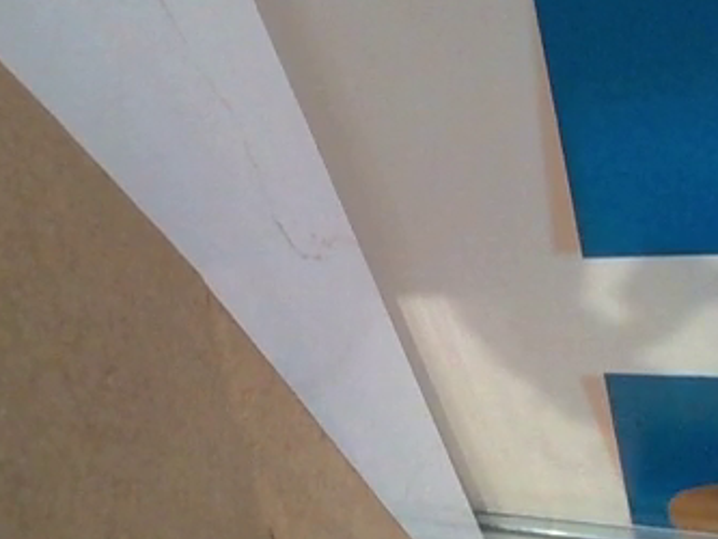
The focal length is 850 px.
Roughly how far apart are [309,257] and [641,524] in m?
0.491

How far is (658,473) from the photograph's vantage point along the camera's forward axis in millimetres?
719

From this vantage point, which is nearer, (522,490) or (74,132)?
(74,132)

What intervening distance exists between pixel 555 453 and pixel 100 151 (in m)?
0.535

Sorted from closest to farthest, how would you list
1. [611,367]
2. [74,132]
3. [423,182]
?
[74,132] → [423,182] → [611,367]

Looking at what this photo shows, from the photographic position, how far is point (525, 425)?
708 mm

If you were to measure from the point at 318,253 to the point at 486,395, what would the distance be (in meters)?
0.258

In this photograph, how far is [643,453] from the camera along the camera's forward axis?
27.57 inches

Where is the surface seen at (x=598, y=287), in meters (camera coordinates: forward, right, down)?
(0.557, 0.148, 0.012)

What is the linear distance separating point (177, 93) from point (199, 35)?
1.35 inches

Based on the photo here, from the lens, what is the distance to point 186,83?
36.3 cm

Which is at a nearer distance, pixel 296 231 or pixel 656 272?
pixel 296 231

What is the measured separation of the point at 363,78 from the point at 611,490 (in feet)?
1.538

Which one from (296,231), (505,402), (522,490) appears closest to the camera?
(296,231)

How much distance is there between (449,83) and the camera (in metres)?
0.456

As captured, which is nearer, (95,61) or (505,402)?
(95,61)

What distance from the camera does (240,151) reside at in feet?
1.326

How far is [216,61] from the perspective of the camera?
38.7 cm

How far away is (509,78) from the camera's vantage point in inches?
17.61

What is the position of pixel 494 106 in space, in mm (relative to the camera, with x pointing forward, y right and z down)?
(462, 70, -85)

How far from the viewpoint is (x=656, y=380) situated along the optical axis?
2.040 feet

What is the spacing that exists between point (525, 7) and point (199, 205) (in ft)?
0.591

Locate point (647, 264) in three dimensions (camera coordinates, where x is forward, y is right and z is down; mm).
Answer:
(532, 170, -3)
